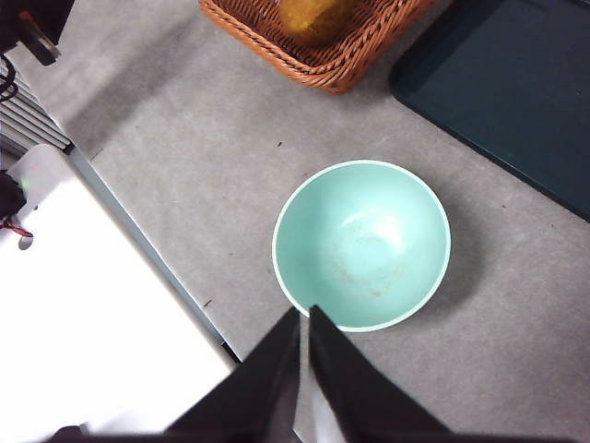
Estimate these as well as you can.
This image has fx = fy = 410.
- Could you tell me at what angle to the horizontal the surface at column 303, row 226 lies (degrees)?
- Around 64 degrees.
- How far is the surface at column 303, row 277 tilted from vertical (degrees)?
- Around 30 degrees.
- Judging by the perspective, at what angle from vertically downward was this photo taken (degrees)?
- Around 26 degrees.
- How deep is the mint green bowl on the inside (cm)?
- Around 5.1 cm.
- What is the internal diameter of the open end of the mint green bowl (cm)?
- Around 11.1 cm.
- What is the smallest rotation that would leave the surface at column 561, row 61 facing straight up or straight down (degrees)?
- Around 1 degree.
